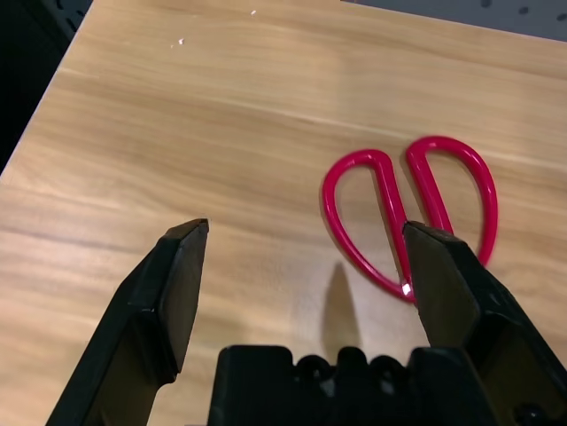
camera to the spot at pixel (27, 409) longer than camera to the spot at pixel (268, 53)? No
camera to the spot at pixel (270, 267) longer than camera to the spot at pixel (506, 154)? No
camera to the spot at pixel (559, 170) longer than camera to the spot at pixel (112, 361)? Yes
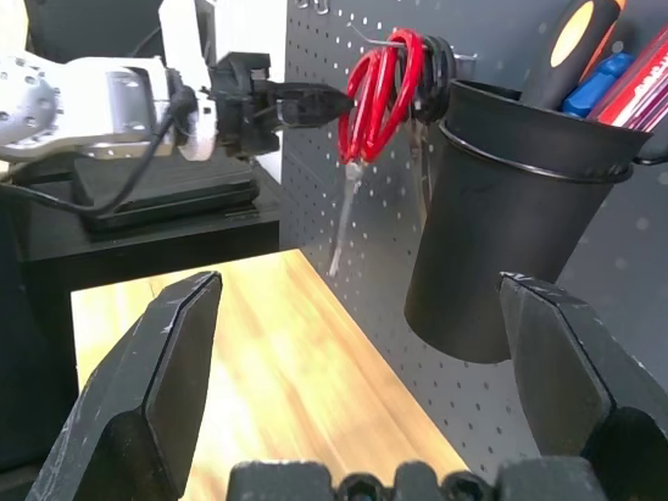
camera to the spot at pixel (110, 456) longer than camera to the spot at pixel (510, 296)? No
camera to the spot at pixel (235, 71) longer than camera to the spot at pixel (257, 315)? No
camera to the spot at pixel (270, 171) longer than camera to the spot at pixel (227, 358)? Yes
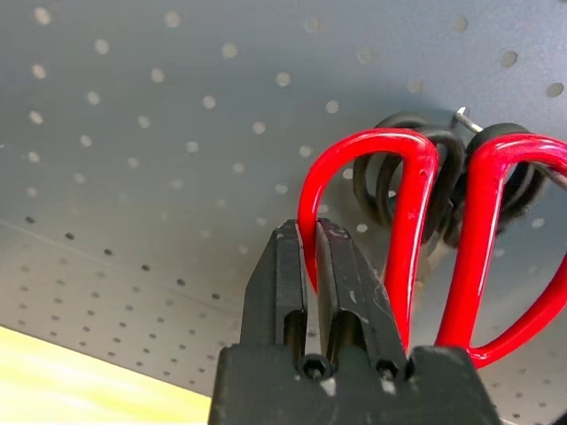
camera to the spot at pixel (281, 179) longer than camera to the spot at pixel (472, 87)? Yes
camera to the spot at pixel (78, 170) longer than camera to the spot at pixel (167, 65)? Yes
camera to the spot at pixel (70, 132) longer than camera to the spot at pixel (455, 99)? Yes
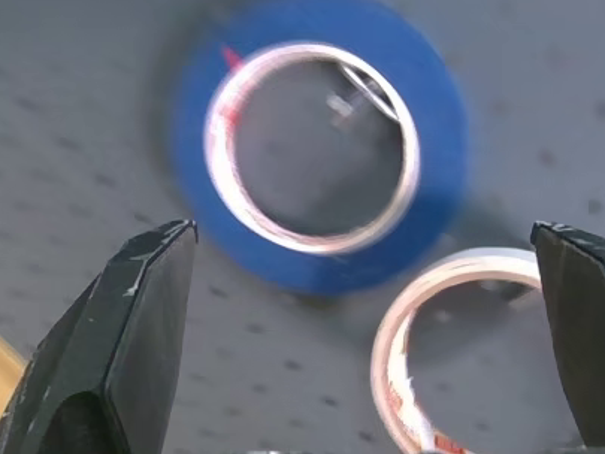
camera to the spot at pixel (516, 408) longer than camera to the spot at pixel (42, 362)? Yes
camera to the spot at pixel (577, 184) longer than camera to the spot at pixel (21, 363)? No
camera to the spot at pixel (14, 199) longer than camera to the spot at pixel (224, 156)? Yes
